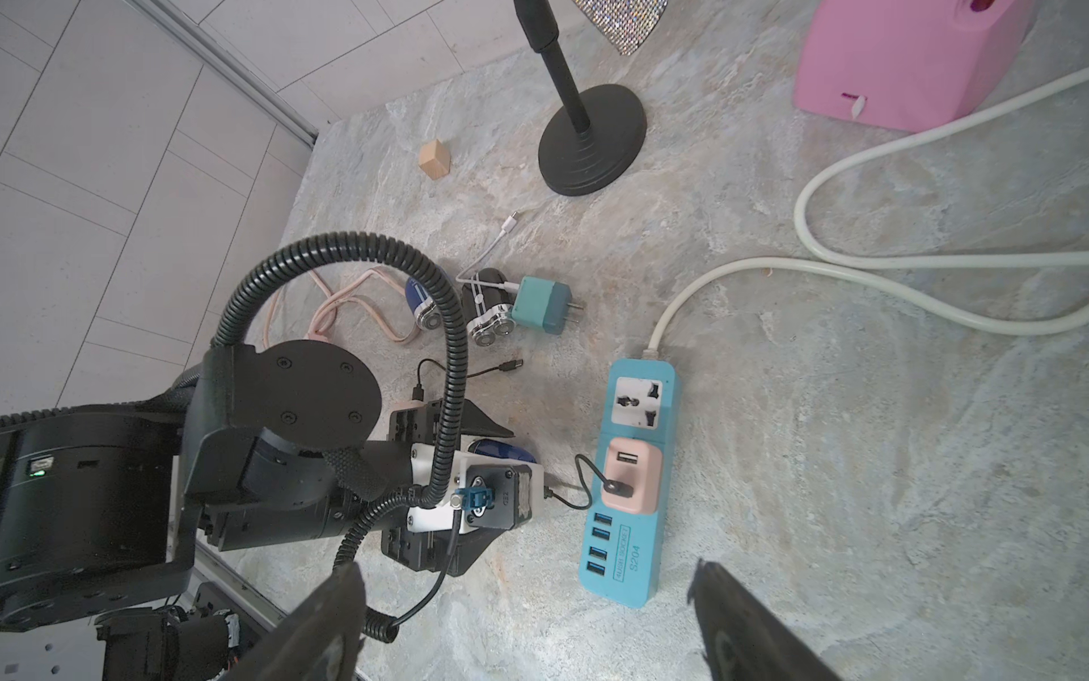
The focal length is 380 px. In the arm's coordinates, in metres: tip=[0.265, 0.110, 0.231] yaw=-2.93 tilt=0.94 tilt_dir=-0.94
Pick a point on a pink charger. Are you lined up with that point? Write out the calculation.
Pink charger: at (902, 64)
Where the gripper would land if it went straight down: (676, 541)
Error right in the image ~ 0.181 m
Error up in the image ~ 0.270 m
Image right, in the arm's axes = (cos(yaw), sin(yaw)) = (cos(-2.93), sin(-2.93)) = (-0.978, -0.210)
Image up, in the arm's axes = (-sin(yaw), cos(yaw)) = (0.210, -0.978)
Move = error right * image right + error up * image up = 0.181 * (-0.978, -0.210) + 0.270 * (0.210, -0.978) = (-0.120, -0.302) m
Goal = tip + move = (0.265, 0.110) + (-0.120, -0.302) = (0.145, -0.192) m
Distance to move = sqrt((-0.120)**2 + (-0.302)**2) = 0.325 m
Lined up (within 0.02 m)? 0.325 >= 0.02, so no
